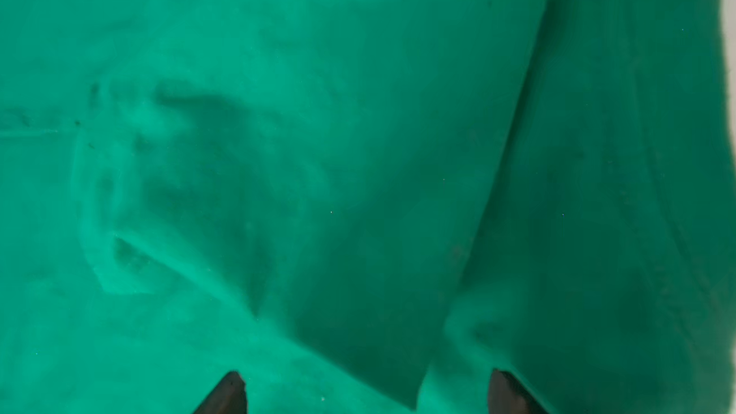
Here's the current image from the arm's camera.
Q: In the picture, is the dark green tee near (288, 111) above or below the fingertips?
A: Above
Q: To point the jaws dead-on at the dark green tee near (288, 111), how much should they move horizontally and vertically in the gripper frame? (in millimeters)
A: 25 mm left, 47 mm up
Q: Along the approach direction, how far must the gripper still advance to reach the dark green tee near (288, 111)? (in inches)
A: About 2.6 in
